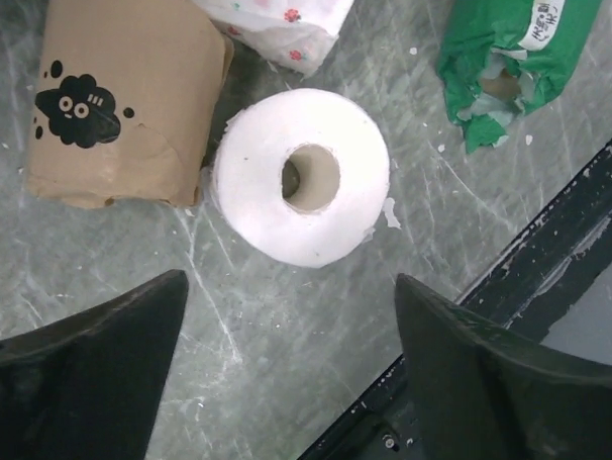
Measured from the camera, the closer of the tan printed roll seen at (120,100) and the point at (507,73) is the tan printed roll seen at (120,100).
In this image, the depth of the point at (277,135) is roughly twenty-three centimetres.
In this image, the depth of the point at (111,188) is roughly twenty-two centimetres.
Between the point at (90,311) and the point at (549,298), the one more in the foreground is the point at (90,311).
